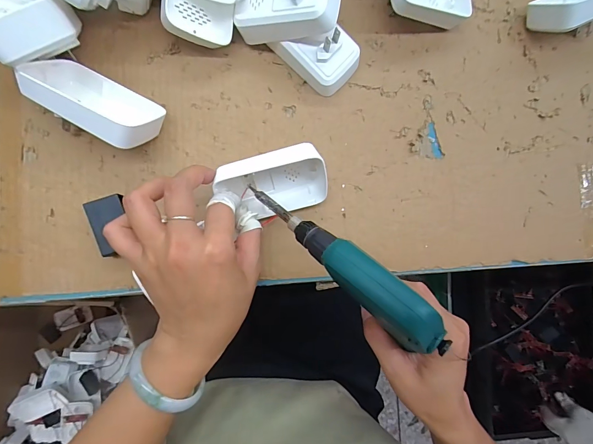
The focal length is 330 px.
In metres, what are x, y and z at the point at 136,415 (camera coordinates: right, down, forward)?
(-0.123, 0.151, 0.263)

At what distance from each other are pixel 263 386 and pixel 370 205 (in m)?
0.221

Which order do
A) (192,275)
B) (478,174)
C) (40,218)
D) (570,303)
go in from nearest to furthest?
(192,275) < (40,218) < (478,174) < (570,303)

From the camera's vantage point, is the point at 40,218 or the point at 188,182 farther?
the point at 40,218

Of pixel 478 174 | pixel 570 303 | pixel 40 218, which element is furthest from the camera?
pixel 570 303

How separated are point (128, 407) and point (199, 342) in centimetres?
8.2

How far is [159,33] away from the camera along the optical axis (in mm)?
324

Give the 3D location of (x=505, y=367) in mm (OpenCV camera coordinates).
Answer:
(586, 406, 856)

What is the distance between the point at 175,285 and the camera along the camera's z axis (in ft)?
0.743

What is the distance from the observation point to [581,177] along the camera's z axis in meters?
0.347

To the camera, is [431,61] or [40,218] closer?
[40,218]

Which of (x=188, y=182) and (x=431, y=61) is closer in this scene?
(x=188, y=182)

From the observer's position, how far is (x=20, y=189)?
0.306 meters

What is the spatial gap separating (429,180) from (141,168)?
284 millimetres

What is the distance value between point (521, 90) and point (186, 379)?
441 mm

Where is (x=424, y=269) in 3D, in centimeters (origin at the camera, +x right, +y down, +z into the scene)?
(13.5, 4.9, 32.9)

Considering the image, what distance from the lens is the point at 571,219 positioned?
0.345 meters

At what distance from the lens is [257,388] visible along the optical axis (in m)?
0.338

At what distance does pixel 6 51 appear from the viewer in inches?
9.56

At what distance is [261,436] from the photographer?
254 mm

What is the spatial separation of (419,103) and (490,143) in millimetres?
91

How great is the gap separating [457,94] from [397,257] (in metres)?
0.191

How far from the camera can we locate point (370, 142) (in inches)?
13.16
